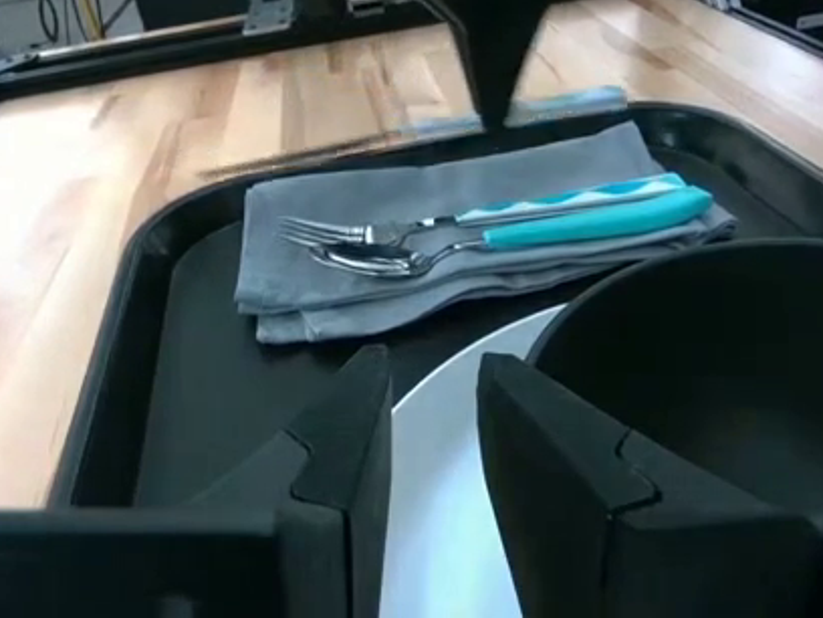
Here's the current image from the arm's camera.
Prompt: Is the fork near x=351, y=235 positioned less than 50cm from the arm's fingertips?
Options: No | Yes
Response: Yes

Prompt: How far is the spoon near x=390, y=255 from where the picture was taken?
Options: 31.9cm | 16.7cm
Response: 31.9cm

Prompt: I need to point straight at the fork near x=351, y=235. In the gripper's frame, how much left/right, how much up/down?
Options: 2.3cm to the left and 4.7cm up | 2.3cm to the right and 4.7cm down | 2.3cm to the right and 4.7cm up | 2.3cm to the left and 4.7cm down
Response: 2.3cm to the left and 4.7cm down

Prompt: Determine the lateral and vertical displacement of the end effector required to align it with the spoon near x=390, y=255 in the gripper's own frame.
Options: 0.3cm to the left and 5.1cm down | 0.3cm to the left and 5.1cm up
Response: 0.3cm to the left and 5.1cm down

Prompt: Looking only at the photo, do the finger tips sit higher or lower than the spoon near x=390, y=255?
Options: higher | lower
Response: lower

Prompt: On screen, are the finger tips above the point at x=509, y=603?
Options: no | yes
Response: yes

